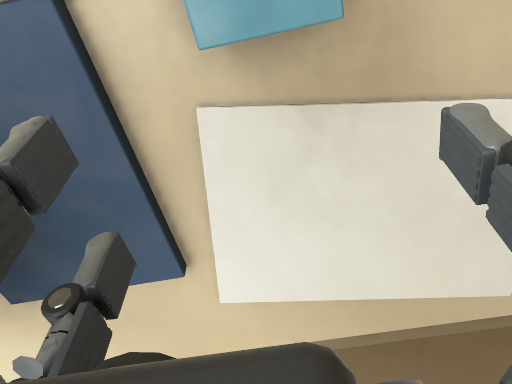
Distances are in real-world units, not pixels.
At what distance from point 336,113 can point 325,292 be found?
0.199 meters

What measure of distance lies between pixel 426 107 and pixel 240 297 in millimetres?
252

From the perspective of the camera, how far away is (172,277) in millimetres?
384

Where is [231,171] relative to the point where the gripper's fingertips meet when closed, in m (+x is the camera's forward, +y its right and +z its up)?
(0.175, -0.022, 0.007)

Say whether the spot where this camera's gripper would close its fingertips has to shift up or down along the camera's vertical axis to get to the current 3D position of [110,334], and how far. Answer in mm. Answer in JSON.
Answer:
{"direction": "down", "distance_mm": 62}

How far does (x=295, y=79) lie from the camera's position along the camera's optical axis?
0.941 feet

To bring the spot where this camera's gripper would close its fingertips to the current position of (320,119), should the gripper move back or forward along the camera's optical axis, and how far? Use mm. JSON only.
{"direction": "forward", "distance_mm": 148}

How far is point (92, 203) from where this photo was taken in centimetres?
33.1

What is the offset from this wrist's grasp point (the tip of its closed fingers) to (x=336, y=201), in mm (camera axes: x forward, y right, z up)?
(194, 66, -17)

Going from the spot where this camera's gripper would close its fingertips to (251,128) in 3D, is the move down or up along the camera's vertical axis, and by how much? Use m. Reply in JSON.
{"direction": "up", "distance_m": 0.038}

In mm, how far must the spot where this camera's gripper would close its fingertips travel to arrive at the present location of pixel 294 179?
183

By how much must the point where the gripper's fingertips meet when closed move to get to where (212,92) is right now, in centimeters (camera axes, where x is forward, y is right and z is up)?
(13.8, -3.3, 6.1)

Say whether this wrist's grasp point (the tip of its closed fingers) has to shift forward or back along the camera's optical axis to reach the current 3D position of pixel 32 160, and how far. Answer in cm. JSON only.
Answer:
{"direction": "back", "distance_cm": 2.8}

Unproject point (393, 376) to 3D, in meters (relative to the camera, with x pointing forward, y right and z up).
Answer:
(1.587, 0.529, -0.710)

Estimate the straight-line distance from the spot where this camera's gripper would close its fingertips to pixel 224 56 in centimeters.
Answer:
14.9

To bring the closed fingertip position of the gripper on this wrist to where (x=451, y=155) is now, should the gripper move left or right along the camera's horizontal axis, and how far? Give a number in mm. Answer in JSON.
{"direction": "right", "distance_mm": 63}

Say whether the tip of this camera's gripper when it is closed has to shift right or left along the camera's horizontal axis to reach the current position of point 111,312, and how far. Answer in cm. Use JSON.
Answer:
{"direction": "left", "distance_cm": 5.7}

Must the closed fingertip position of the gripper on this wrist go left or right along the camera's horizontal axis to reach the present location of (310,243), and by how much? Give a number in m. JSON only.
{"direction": "right", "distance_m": 0.048}

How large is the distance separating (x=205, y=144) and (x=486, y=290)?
0.322m

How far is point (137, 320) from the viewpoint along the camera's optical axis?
448mm
